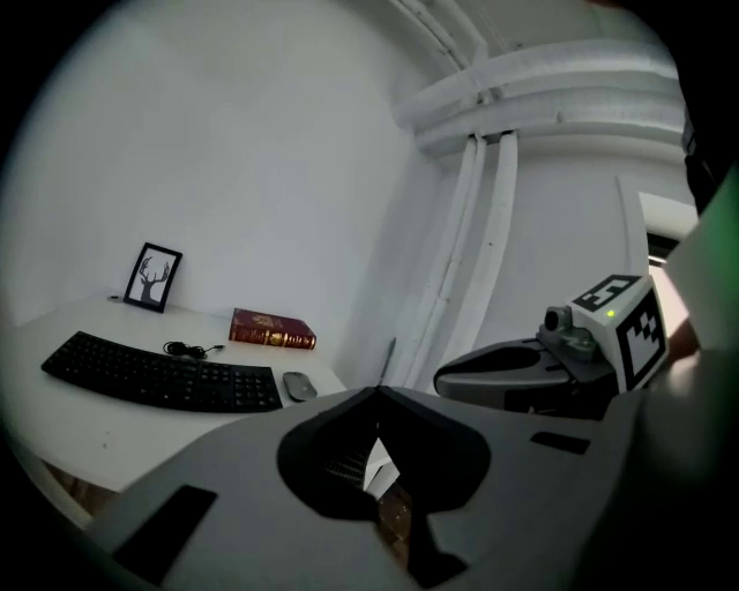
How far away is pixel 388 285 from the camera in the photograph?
95.9cm

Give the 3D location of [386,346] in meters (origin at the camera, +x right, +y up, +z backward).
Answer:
(0.095, -0.312, -1.056)

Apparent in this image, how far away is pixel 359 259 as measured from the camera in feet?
2.677

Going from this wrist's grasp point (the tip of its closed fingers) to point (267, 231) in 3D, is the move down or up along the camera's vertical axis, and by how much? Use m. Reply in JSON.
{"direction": "up", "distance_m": 0.293}

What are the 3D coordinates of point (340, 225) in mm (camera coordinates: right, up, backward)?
(-134, 311, -722)

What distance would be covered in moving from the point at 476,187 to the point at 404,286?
0.641 metres

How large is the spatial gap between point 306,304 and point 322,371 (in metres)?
0.336

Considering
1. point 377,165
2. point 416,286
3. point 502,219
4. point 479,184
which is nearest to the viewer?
point 502,219

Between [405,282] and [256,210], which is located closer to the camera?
[256,210]

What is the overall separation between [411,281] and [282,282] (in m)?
0.716

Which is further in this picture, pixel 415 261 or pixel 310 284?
pixel 415 261

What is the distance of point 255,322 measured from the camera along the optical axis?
489 millimetres

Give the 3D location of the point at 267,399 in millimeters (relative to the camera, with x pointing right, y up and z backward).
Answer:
(-182, -182, -254)

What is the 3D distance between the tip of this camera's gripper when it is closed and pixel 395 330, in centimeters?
97.1

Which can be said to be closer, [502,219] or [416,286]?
[502,219]

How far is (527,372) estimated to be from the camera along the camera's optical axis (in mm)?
105

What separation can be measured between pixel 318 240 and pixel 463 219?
0.609 meters

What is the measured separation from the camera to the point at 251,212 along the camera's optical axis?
51.3 cm

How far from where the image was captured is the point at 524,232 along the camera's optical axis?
56.5 cm

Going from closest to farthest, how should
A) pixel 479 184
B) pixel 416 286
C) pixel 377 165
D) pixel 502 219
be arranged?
1. pixel 502 219
2. pixel 479 184
3. pixel 377 165
4. pixel 416 286

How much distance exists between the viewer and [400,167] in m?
0.827

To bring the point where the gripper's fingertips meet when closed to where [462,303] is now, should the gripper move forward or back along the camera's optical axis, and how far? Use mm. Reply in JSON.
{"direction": "forward", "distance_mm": 480}

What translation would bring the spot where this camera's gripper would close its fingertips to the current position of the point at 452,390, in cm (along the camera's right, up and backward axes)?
(5.8, -2.3, -1.5)

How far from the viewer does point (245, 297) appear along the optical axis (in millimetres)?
563

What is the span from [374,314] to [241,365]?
69.1 centimetres

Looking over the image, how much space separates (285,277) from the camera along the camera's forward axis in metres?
0.639

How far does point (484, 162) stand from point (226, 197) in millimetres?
1078
